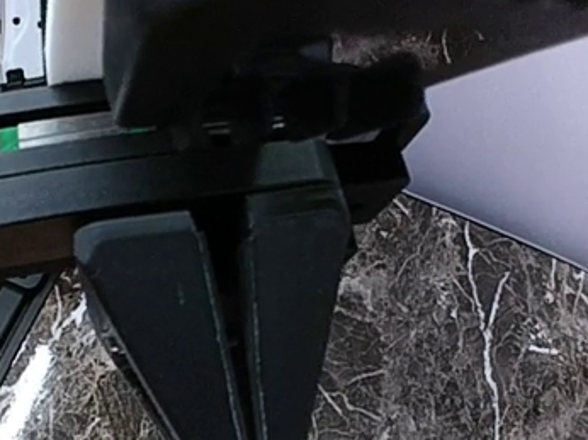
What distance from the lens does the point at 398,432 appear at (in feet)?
1.481

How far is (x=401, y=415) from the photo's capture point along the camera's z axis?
1.517 ft

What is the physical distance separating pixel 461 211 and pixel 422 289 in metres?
0.171

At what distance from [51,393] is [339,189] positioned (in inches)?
14.56

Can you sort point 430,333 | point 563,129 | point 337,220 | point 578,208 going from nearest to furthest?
point 337,220 → point 430,333 → point 563,129 → point 578,208

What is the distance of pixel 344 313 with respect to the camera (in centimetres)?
50.8

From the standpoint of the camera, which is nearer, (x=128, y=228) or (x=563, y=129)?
(x=128, y=228)

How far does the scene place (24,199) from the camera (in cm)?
8.5

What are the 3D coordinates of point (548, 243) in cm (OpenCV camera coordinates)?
(31.9, 2.6, 68.5)

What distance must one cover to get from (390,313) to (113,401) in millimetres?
257

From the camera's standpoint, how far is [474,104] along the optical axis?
1.882 ft

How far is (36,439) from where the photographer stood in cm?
36.9

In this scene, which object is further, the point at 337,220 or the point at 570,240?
the point at 570,240

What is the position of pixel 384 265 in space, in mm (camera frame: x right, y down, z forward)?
(87, 44, 555)

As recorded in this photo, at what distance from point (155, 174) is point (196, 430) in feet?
0.141

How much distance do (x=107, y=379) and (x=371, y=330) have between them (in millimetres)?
230

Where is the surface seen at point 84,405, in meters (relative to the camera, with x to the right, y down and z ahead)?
(-0.155, 0.135, 0.395)

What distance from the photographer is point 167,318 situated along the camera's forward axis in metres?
0.090

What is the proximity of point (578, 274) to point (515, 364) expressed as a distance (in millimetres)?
176

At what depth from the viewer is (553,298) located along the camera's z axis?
59.3 cm

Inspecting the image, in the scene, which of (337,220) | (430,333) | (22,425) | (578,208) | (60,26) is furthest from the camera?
(578,208)

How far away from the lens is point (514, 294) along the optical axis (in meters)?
0.579

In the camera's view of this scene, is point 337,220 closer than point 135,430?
Yes
